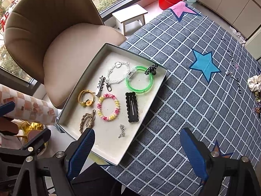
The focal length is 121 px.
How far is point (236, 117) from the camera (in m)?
0.315
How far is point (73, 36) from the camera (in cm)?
55.4
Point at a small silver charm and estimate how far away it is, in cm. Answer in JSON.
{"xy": [122, 129], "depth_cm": 31.5}
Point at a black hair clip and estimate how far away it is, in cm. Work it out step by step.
Pixel: (132, 107)
Endpoints: (130, 92), (133, 122)
Size in pixels = sqrt((133 - 130)^2 + (122 - 92)^2) = 30 px
Real size: about 8.0 cm
Depth = focal length * real size / size in pixels = 121 * 8.0 / 30 = 32.3 cm
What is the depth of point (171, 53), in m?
0.371
